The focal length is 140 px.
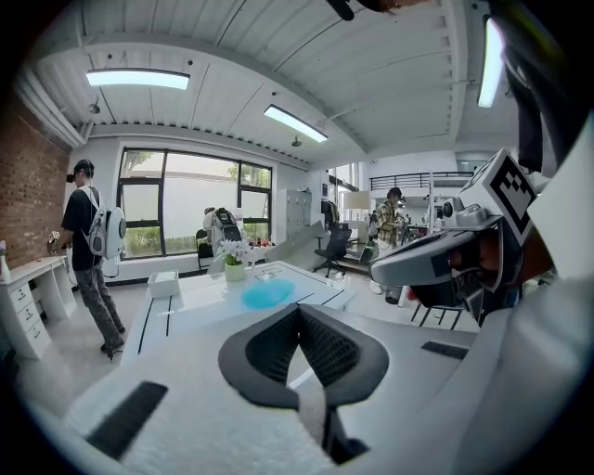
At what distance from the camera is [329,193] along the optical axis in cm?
508.8

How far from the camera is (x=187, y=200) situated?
2449mm

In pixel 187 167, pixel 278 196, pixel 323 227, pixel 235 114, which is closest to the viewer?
pixel 235 114

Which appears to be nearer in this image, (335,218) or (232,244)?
(232,244)

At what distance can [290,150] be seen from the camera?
331.0 cm

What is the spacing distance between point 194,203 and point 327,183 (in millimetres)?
4281

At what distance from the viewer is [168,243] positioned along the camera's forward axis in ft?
7.409

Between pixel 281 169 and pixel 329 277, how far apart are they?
9.937 ft

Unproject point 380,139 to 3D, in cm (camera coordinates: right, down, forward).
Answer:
(183.3, -208.0, 242.2)

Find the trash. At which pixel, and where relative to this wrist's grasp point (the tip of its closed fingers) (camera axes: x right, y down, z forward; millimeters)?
(268, 295), offset (-104, 157, 351)

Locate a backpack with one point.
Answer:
(92,244)

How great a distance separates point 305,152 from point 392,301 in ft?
12.294

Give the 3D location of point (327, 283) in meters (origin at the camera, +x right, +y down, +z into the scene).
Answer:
(0.146, 0.230, 0.640)

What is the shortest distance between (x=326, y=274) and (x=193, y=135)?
382.0cm

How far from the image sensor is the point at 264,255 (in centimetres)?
345.5

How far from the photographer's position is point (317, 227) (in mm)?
3960

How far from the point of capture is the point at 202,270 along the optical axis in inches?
98.40

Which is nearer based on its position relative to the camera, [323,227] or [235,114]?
[235,114]

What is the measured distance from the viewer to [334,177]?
17.382 feet
